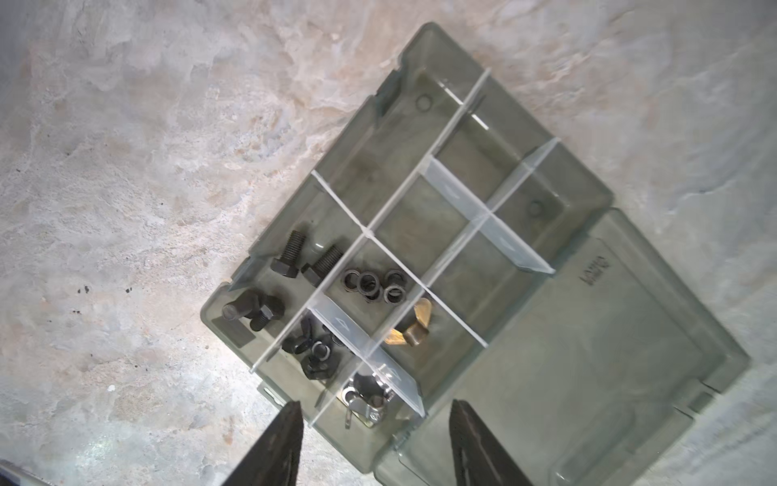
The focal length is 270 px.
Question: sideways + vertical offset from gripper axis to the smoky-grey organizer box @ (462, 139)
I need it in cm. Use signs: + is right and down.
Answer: 8.6, -6.7

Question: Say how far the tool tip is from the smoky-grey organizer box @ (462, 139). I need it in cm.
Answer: 24.3

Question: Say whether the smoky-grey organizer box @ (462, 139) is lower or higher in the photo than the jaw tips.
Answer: higher

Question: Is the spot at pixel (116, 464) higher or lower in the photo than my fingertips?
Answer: lower

